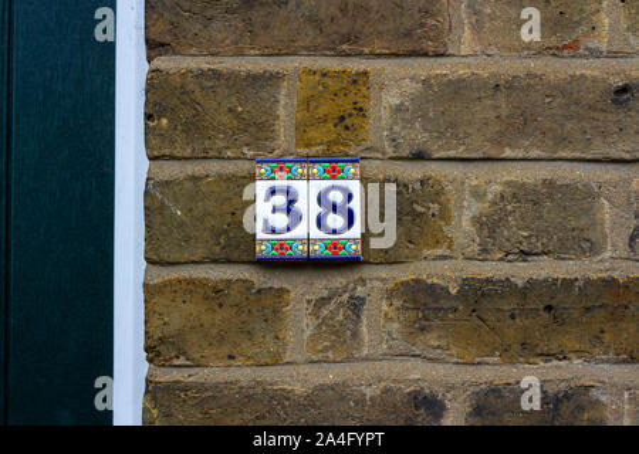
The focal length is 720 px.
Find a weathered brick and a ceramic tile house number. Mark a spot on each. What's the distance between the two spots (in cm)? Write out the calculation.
Weathered brick: pixel (288, 403), depth ≈ 52.2 cm
Ceramic tile house number: pixel (307, 209), depth ≈ 51.9 cm
Offset across the image ≈ 14.2 cm
Depth offset = 52.2 − 51.9 = 0.3 cm
Total distance = √(offset across the image² + depth offset²) = √(14.2² + 0.3²) = 14.2 cm
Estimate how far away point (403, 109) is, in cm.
53.0
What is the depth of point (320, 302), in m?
0.526
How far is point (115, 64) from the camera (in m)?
0.628
